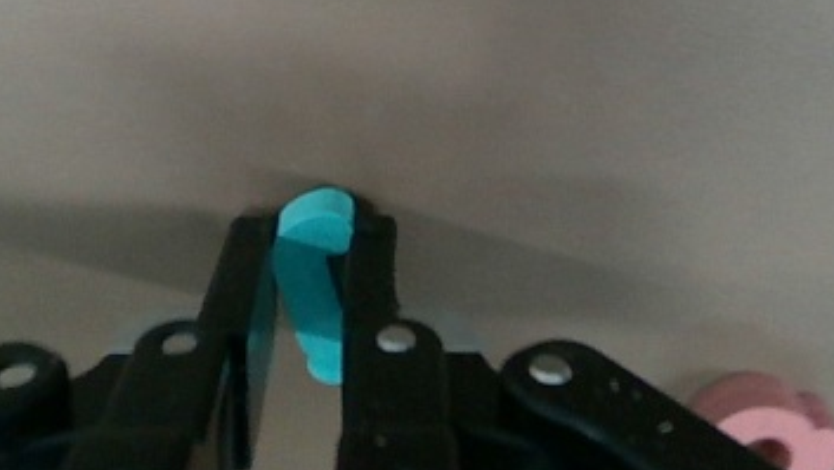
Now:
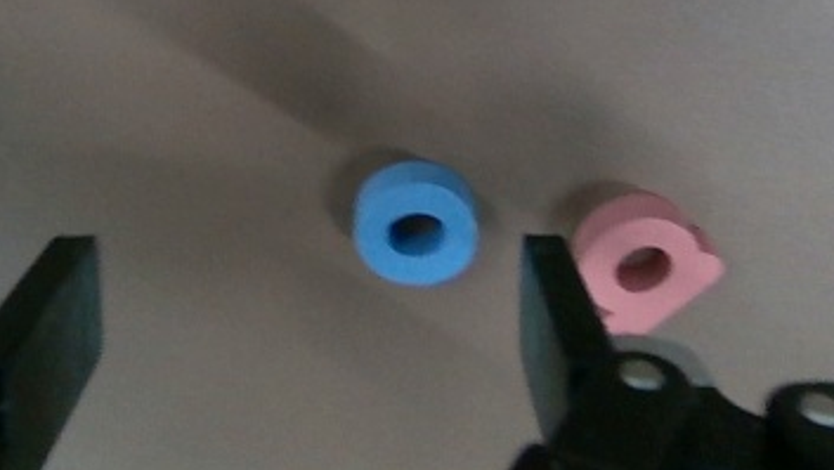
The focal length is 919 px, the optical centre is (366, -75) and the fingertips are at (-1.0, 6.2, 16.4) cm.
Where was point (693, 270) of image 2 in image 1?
[816, 453]
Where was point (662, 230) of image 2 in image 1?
[768, 418]
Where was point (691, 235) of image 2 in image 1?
[801, 415]
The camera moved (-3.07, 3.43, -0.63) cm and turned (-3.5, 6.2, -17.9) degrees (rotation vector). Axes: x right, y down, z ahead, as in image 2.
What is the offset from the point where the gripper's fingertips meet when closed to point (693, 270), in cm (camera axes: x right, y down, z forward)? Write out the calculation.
Match in image 1: (816, 453)
Lens distortion: small
With the camera's turn undone = (816, 453) rotated by (3.5, -6.2, 17.9) degrees = (527, 454)
Disparity in y = 454 - 270 = 184 px
Pixels from centre = 454 - (-75) = 529 px
Depth = (focal length × move down - pixels from centre × move ahead) / disparity = (919 × 3.43 - 529 × (-0.63)) / 184 = (3152.17 - (-333.27)) / 184 = 3485.44 / 184 = 18.9 cm
Right of the camera = (x - centre x) × depth / focal length = (693 - 366) × 18.9 / 919 = 6.7 cm
Down from the camera = (y - centre y) × depth / focal length = (270 - (-75)) × 18.9 / 919 = 7.1 cm
Offset = (right, down, depth) - fingertips = (6.7, 7.1, 18.9) - (-1.0, 6.2, 16.4) = (7.7, 0.9, 2.5) cm
Would the fingertips close on that exact spot? no
